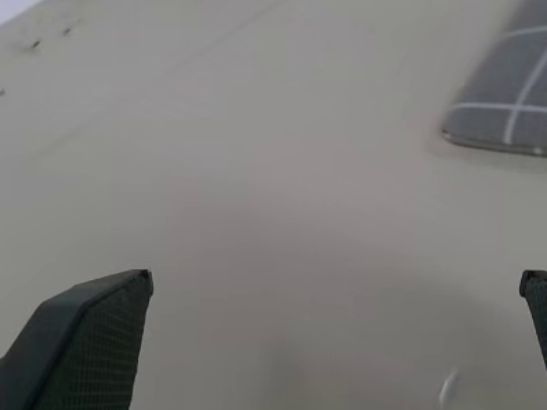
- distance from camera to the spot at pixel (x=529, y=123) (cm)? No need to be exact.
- The depth is 18 cm.
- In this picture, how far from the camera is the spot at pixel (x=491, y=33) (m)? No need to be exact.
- Around 0.23 m.
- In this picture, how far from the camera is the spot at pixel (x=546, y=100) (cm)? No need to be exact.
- About 18 cm from the camera.
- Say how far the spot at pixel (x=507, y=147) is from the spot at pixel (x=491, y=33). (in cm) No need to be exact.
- roughly 8 cm
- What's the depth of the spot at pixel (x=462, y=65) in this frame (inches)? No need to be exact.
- About 9 in from the camera.
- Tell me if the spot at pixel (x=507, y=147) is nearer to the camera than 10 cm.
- No
